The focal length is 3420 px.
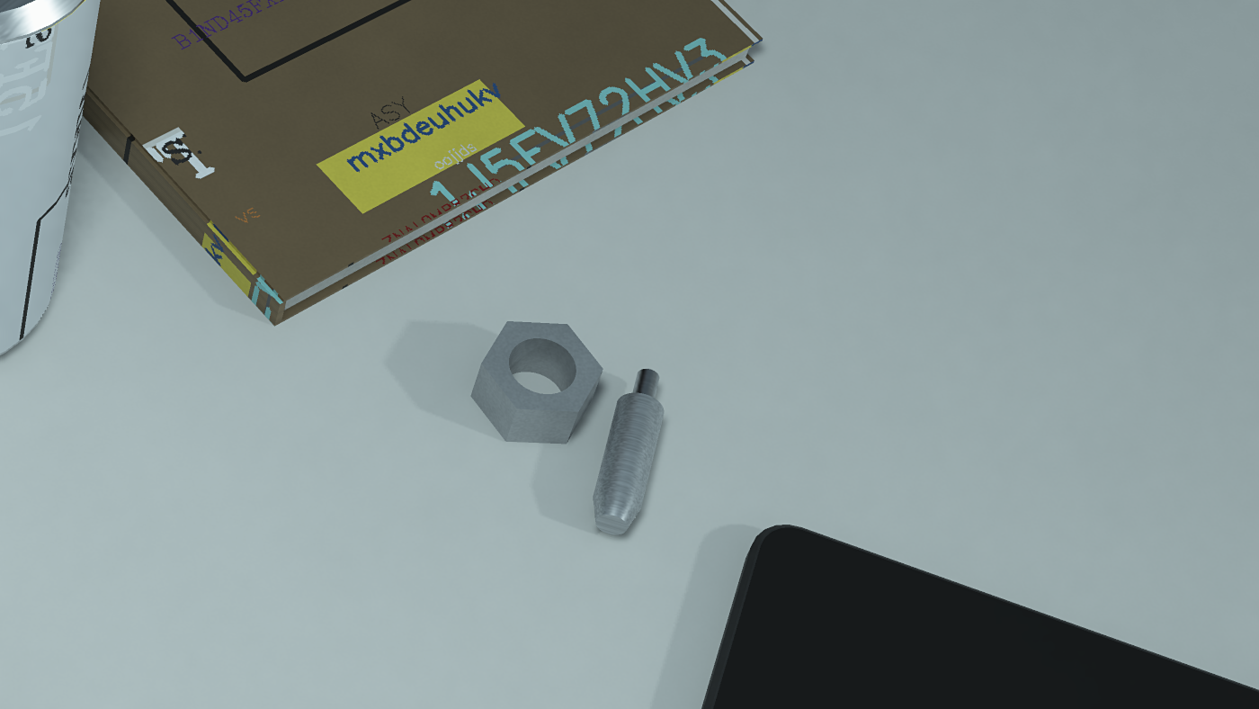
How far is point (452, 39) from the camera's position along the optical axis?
870 mm

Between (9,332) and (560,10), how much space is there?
181mm

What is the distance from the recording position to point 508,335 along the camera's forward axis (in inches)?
31.97

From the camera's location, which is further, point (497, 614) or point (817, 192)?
point (817, 192)

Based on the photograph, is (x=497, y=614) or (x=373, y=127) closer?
(x=497, y=614)

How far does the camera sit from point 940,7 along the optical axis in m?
0.931

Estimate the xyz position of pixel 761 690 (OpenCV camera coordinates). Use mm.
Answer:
(30, 76, 775)

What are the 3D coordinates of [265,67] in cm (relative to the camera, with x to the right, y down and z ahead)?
(-9.0, -7.1, 85.0)

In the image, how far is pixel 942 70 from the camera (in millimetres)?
917

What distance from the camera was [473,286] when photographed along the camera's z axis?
836mm

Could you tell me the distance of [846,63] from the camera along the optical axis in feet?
2.986

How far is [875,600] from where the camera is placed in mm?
797

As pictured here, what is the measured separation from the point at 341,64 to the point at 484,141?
41mm

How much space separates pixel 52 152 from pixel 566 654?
162 mm

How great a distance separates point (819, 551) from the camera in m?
0.802

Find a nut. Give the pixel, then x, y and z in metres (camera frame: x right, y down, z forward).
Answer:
(547, 360), at (-0.020, 0.001, 0.820)

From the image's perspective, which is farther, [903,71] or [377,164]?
[903,71]

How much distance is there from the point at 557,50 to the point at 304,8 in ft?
0.214
